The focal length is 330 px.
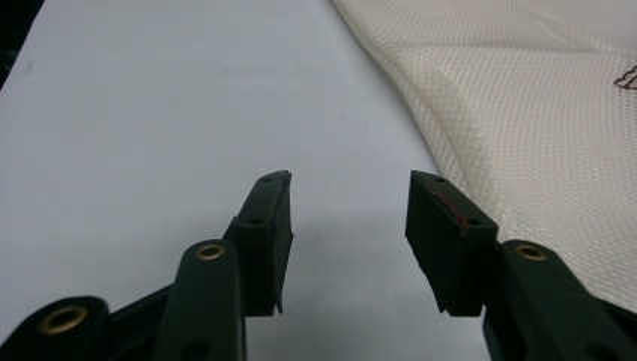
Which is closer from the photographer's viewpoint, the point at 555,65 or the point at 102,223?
the point at 102,223

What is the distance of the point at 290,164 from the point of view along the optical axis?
16.3 centimetres

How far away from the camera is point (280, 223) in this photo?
84 millimetres

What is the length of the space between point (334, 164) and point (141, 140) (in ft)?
0.320

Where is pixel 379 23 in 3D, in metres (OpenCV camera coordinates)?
(0.049, -0.122, 0.252)

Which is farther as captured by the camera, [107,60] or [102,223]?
[107,60]

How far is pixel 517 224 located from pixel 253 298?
13.5 cm

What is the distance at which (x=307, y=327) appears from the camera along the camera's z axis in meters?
0.118

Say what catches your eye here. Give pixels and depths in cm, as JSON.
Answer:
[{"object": "bag", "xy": [541, 106], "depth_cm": 21.1}]

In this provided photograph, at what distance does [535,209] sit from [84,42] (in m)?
0.281

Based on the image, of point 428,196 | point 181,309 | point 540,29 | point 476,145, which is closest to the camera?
point 181,309

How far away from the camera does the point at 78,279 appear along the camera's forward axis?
0.392 ft

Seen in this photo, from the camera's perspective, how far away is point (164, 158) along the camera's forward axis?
0.157 meters

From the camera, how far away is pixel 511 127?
7.77 inches

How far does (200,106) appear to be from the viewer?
182 millimetres

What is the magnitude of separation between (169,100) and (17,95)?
7.7cm

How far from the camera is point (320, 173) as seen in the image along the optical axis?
162 millimetres

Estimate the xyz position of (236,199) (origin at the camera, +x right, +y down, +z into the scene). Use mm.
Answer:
(-37, 9, 148)
